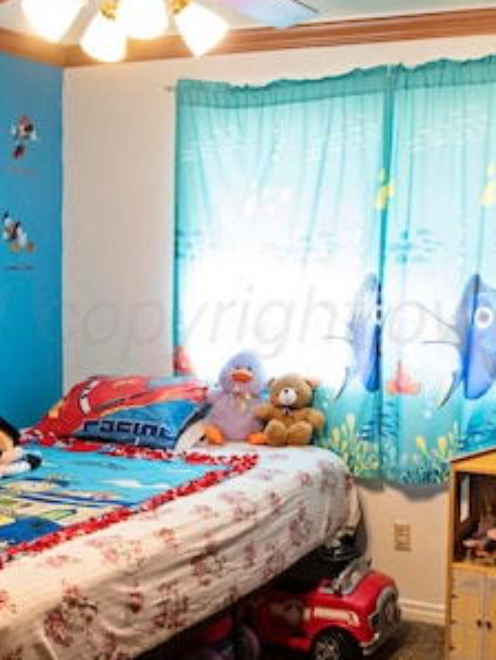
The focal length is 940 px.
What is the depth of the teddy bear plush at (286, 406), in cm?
388.1
